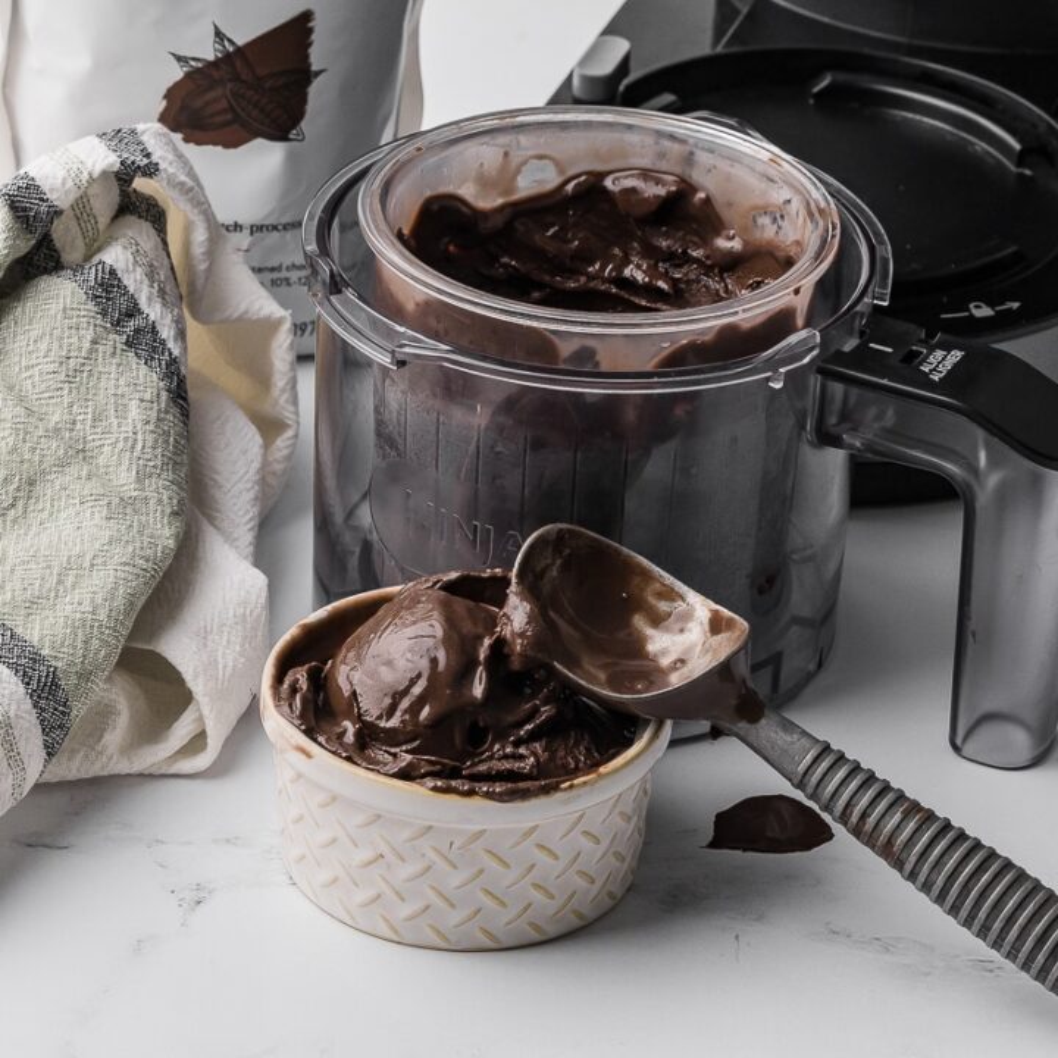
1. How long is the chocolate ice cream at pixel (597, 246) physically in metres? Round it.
0.10 m.
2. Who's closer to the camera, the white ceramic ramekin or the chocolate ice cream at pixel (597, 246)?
The white ceramic ramekin.
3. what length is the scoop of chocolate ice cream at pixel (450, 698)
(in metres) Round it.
0.08 m.
